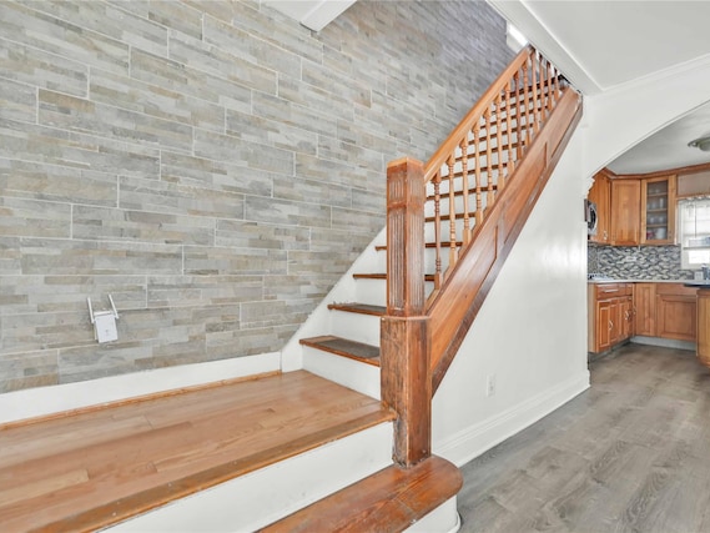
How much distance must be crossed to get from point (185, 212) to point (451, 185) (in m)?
1.52

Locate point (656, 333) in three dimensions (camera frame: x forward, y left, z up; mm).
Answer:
(5261, -4122, -922)

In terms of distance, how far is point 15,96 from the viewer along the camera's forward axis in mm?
1502

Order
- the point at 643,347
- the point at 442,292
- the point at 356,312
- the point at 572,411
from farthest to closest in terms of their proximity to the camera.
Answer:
1. the point at 643,347
2. the point at 572,411
3. the point at 356,312
4. the point at 442,292

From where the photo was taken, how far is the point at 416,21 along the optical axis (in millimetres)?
3214

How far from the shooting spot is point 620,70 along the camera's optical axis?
117 inches

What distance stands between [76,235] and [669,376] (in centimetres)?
497

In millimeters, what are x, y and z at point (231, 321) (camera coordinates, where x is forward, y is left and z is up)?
(2108, 695, -309)

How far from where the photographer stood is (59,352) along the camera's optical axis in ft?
5.32

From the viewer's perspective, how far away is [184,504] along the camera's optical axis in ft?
3.58

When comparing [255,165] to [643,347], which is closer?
[255,165]

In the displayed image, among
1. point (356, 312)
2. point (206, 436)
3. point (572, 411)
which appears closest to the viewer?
point (206, 436)

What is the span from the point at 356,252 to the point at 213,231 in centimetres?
104

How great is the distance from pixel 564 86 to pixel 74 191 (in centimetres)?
363

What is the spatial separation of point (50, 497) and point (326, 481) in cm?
86

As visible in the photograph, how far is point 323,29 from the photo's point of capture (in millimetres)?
2500

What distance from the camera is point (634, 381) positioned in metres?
3.61

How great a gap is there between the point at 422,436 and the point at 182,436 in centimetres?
99

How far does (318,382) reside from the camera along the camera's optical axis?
211cm

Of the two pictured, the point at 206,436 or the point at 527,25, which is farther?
the point at 527,25

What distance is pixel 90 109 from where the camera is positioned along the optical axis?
166 cm

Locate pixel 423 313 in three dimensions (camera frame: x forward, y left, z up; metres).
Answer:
(1.71, -0.31, -0.21)

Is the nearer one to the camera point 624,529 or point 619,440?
point 624,529
